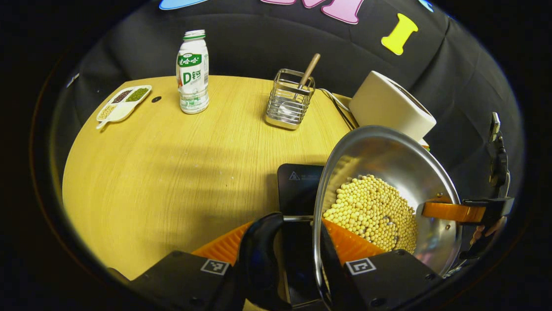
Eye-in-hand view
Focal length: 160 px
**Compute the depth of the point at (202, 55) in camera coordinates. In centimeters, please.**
The depth is 20.1 centimeters.

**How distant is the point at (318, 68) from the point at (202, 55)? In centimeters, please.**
~45.4 centimeters

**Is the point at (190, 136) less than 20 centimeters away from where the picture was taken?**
No

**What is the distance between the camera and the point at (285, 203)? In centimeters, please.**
The camera is 16.3 centimeters from the point at (285, 203).

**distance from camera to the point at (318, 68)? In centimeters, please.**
Roughly 50.2 centimeters from the viewpoint.

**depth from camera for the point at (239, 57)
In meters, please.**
It's 0.437 meters away.

